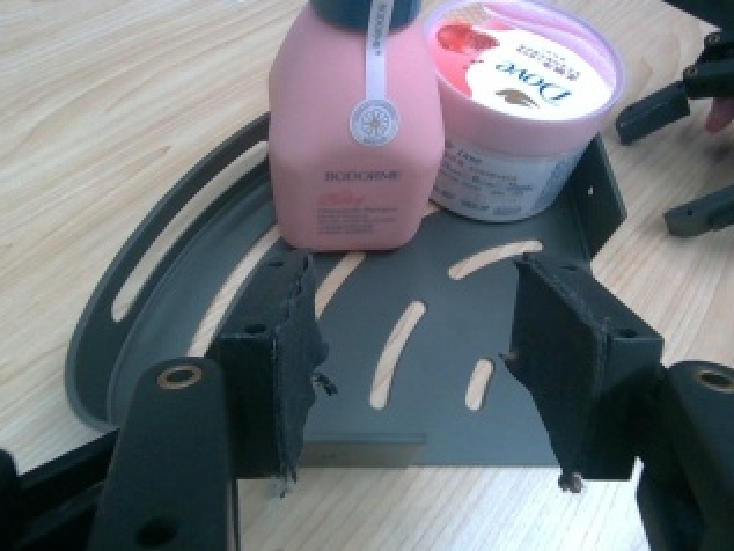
From the lens, the round pink Dove tub at <522, 103> is about 21.3 cm away.
From the look of it, the pink pump bottle at <357, 137> is 17.9 cm from the camera.
From where the picture was taken, the spot at pixel <424, 526> is about 18.9 cm away.
